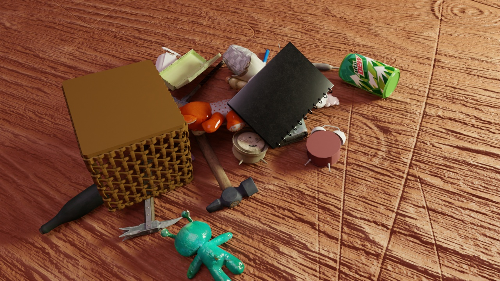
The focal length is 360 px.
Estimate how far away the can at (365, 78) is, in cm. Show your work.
Opposite edges: (341, 63), (396, 86)
Physical size: about 16.3 cm
Size in the image = sqrt((396 - 341)^2 + (86 - 63)^2) = 60 px
Distance = focal length * physical size / size in the image = 360 * 16.3 / 60 = 97.8 cm
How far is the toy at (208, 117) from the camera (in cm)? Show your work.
Opposite edges: (179, 108), (245, 125)
Physical size: about 17.8 cm
Size in the image = sqrt((245 - 179)^2 + (125 - 108)^2) = 68 px
Distance = focal length * physical size / size in the image = 360 * 17.8 / 68 = 94.2 cm
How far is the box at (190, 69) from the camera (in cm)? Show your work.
Opposite edges: (169, 88), (219, 53)
Physical size: about 19.2 cm
Size in the image = sqrt((219 - 169)^2 + (88 - 53)^2) = 61 px
Distance = focal length * physical size / size in the image = 360 * 19.2 / 61 = 113.3 cm
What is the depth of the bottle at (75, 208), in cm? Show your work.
Opposite edges: (39, 231), (99, 192)
Physical size: about 17.9 cm
Size in the image = sqrt((99 - 39)^2 + (231 - 192)^2) = 72 px
Distance = focal length * physical size / size in the image = 360 * 17.9 / 72 = 89.5 cm
